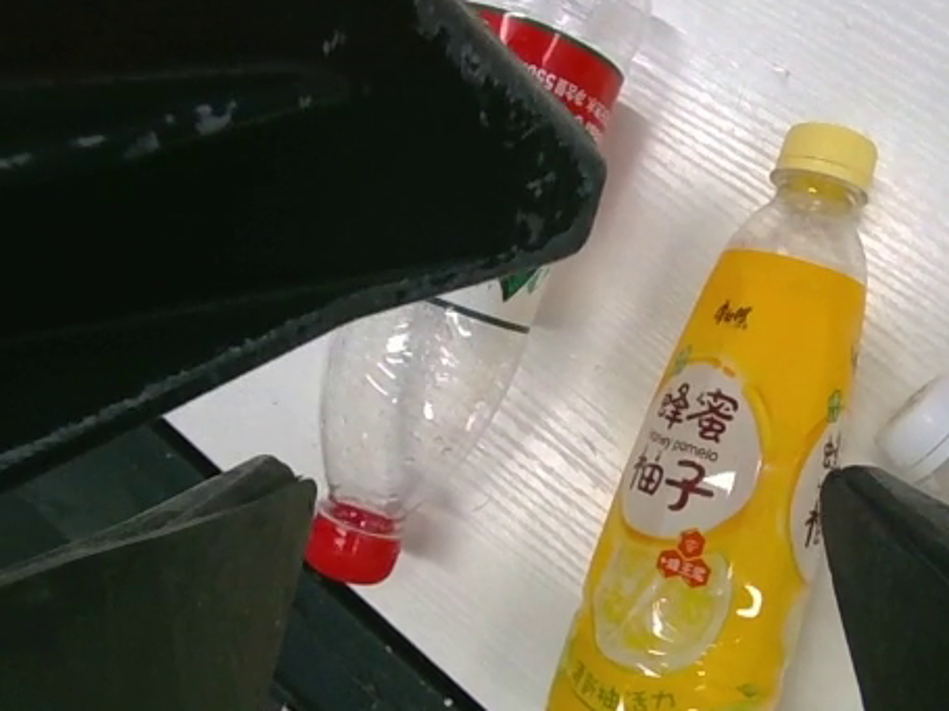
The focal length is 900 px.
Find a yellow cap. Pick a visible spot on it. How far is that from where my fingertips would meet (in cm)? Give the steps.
Where the fingertips would meet: pixel (562, 476), depth ≈ 14.9 cm
Yellow cap: pixel (826, 149), depth ≈ 27.7 cm
Ahead = object depth − fingertip depth = 27.7 − 14.9 = 12.8 cm
Right of the fingertips ≈ 7.9 cm
Down from the fingertips ≈ -8.5 cm
Straight-line distance = √(ahead² + right² + down²) = √(12.8² + 7.9² + (-8.5)²) = 17.3 cm
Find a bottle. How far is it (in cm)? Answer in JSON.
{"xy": [710, 547], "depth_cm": 25.2}
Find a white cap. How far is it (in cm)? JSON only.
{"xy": [943, 415], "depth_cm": 25.4}
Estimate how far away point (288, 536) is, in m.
0.14
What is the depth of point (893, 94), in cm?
30.3
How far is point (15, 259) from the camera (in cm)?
6.2
